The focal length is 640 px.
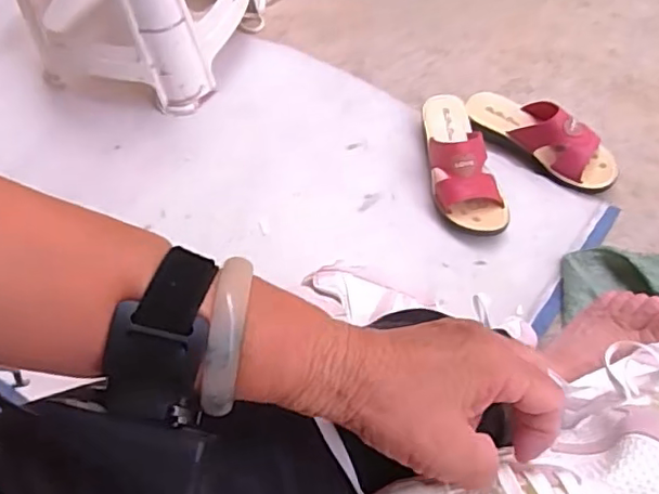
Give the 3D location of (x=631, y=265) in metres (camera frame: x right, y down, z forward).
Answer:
(0.372, 0.023, 0.777)

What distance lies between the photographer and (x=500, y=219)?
825mm

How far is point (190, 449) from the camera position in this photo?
268 mm

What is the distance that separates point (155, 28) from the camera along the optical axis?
2.928ft

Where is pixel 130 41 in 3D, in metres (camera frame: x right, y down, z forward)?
(-0.274, -0.284, 0.905)

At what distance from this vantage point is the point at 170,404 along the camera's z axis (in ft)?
0.893

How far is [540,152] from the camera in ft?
2.847

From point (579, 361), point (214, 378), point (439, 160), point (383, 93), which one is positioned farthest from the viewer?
point (383, 93)

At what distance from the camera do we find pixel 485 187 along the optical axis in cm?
82.8

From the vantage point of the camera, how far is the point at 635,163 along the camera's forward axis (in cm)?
89.4

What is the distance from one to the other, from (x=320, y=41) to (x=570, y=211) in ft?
1.593

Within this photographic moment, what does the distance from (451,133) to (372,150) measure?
11.4cm

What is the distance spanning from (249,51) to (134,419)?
866 millimetres

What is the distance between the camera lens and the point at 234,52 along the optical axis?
1.048 m

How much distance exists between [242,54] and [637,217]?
0.644m

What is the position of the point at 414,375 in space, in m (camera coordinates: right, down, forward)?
(0.035, 0.053, 0.264)

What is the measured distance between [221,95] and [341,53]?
0.662 feet

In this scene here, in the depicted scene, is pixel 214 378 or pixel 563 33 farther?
pixel 563 33

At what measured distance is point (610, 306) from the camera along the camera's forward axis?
0.675m

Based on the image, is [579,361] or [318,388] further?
[579,361]

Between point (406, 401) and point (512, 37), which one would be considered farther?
point (512, 37)

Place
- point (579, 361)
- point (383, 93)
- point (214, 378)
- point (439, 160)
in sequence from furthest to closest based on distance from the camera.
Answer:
point (383, 93) → point (439, 160) → point (579, 361) → point (214, 378)

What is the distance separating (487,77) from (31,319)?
869 mm
